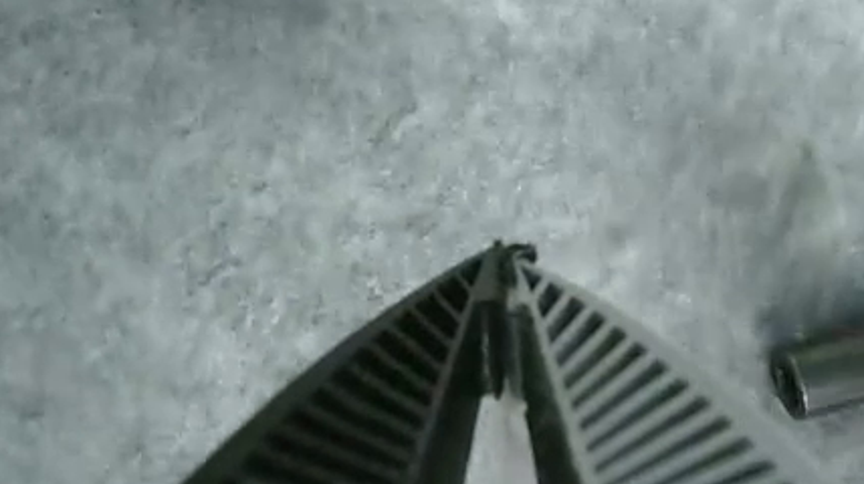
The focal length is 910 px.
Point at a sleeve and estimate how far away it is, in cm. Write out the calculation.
Location: (852, 368)
Edges: (843, 330), (861, 403)
Apparent size = sqrt((861 - 843)^2 + (403 - 330)^2) = 75 px
True size ≈ 1.6 cm
Depth = focal length * true size / apparent size = 910 * 1.6 / 75 = 19.4 cm
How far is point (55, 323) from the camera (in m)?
0.20
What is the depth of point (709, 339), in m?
0.21
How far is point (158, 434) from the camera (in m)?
0.19
